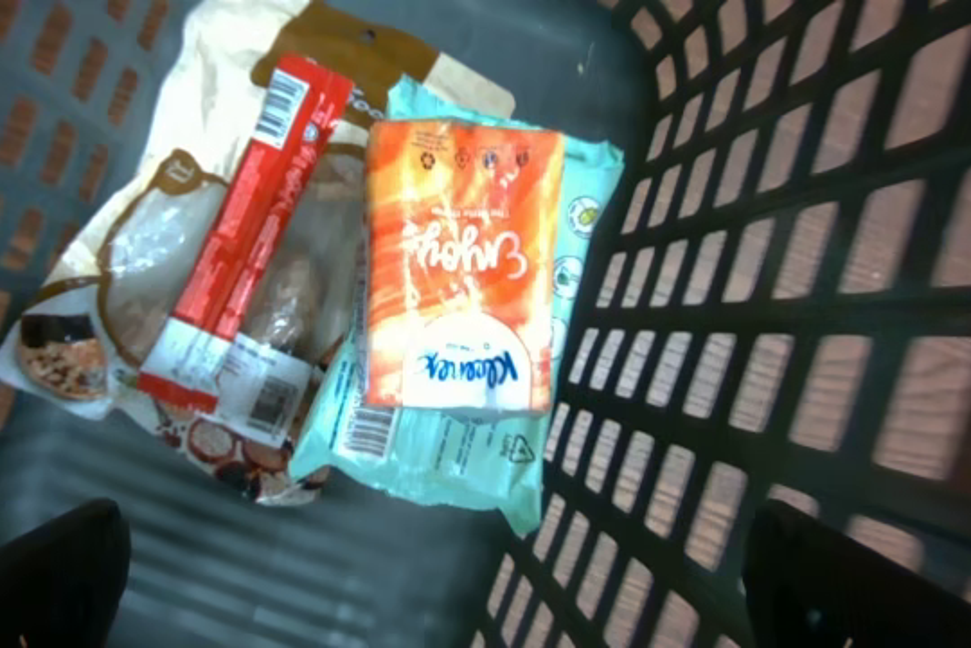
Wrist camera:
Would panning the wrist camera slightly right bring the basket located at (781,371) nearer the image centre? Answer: yes
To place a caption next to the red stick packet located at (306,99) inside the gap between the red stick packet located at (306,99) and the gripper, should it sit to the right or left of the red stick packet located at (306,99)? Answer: right
